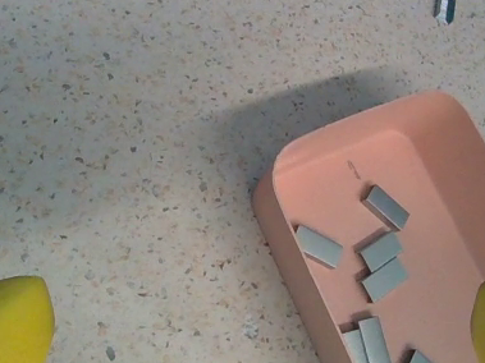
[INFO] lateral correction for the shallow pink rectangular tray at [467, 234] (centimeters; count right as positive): +12.1
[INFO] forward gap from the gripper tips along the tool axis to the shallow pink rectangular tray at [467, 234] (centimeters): 16.5
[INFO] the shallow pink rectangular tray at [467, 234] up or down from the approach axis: down
